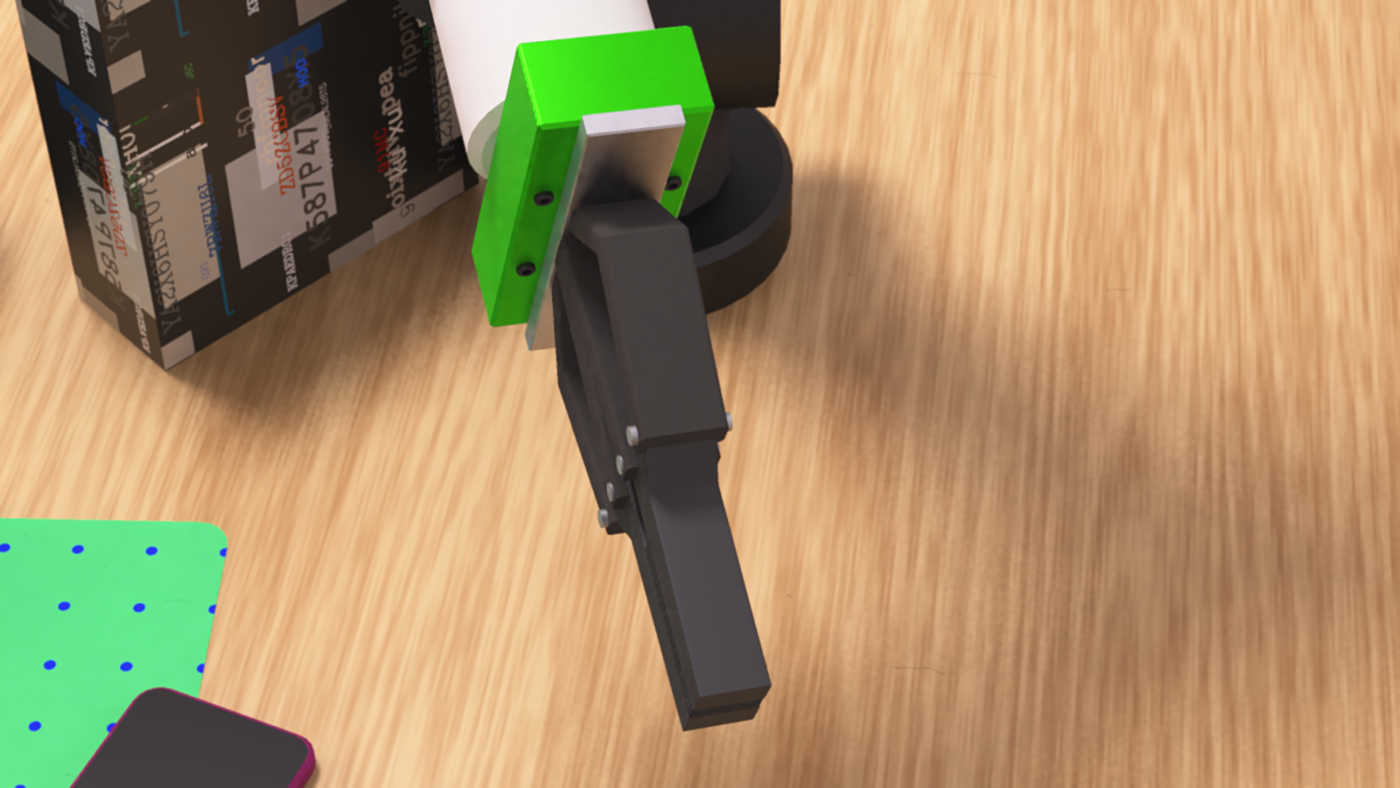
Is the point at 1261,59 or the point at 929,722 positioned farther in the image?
the point at 1261,59

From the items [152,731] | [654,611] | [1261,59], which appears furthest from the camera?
[1261,59]

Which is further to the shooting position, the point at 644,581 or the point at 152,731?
the point at 152,731

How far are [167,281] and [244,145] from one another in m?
0.060

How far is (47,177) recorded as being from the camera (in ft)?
3.822

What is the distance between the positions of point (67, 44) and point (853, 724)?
367 mm

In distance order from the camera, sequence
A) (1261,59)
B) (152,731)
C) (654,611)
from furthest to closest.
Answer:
(1261,59), (152,731), (654,611)

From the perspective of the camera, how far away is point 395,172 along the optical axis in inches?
44.05

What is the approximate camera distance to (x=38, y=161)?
117.2cm

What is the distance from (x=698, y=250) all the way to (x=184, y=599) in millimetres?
239

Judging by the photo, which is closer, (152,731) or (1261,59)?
(152,731)

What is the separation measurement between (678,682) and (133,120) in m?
0.439

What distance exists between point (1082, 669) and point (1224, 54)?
1.174ft

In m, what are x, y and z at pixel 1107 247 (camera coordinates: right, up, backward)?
(0.166, 0.060, -1.135)

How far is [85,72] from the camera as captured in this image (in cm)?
99.3

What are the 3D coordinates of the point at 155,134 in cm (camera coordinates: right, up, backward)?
(-19.7, 9.4, -101.1)

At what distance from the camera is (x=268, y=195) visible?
1.072m

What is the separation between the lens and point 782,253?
44.24 inches

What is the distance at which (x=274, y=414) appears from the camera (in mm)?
1069

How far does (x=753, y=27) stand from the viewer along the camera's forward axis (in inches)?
40.06

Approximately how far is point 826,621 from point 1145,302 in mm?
212

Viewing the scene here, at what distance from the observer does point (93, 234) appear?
106.7 cm

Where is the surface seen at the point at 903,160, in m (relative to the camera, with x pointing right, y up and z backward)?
(0.086, 0.098, -1.173)
